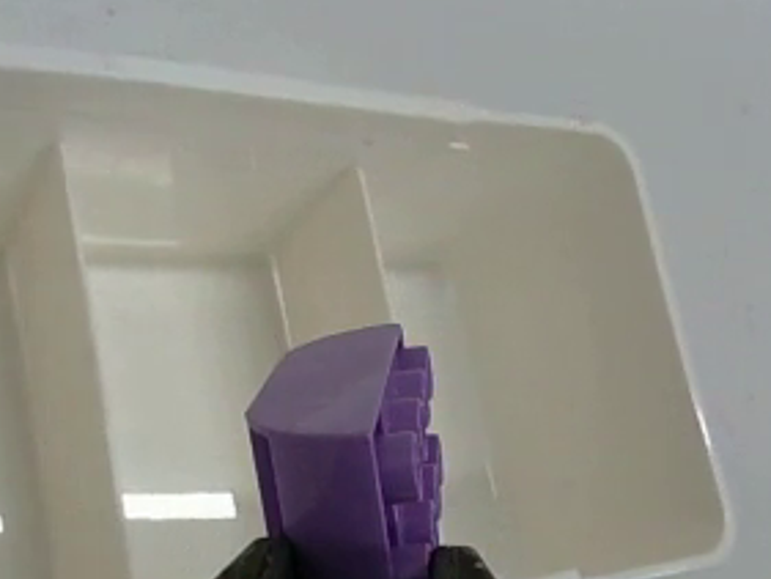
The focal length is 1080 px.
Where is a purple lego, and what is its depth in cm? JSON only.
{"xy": [347, 454], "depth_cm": 13.7}
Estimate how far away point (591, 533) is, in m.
0.360
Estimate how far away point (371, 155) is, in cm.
30.8
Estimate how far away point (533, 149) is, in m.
0.335
